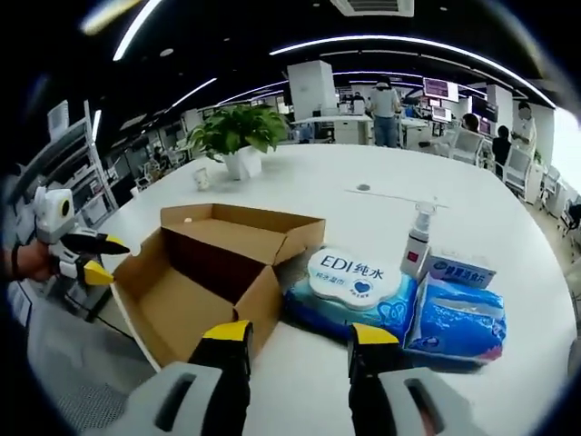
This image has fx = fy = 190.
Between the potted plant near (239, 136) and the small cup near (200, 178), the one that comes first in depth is the potted plant.
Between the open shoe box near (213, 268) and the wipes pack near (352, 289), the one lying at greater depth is the open shoe box.
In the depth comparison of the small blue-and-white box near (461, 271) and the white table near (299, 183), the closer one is the small blue-and-white box.
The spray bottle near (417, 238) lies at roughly 20.3 centimeters from the camera.
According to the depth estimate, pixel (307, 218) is 33.5 centimeters from the camera.
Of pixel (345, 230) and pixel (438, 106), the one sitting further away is pixel (438, 106).
